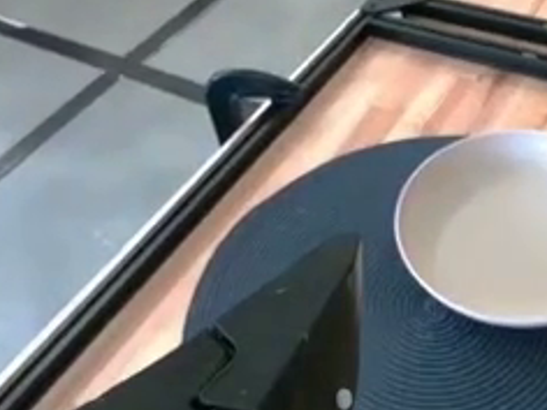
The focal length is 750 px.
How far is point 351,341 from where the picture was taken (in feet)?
0.311

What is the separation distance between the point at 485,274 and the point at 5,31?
2.383 metres

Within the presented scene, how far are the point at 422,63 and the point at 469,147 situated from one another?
0.178 m

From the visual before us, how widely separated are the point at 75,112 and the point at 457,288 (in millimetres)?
1850

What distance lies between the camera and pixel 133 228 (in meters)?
1.887

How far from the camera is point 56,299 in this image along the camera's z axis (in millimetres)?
1775

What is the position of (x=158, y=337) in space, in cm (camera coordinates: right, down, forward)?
(-8.4, 10.0, 61.7)

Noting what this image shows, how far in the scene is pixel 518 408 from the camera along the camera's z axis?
0.503 metres

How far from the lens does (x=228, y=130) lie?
794 millimetres

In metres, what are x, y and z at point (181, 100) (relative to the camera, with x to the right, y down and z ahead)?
(-0.249, -0.300, 2.209)

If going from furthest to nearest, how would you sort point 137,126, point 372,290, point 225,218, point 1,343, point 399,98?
point 137,126
point 1,343
point 399,98
point 225,218
point 372,290

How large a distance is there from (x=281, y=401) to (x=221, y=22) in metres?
2.487

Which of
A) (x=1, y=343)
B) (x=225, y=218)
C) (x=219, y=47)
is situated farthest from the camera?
(x=219, y=47)

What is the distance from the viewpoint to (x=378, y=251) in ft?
2.039

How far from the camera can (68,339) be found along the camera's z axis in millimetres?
619

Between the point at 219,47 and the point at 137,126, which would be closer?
the point at 137,126

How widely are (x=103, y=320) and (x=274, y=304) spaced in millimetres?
573

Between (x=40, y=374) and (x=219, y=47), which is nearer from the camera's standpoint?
(x=40, y=374)

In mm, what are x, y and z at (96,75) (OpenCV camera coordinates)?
(-517, -395, 2373)

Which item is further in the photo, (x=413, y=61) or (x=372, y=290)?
(x=413, y=61)

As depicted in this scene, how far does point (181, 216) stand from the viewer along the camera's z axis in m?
0.683

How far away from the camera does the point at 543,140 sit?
627 mm

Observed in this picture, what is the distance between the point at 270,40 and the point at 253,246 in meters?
1.780
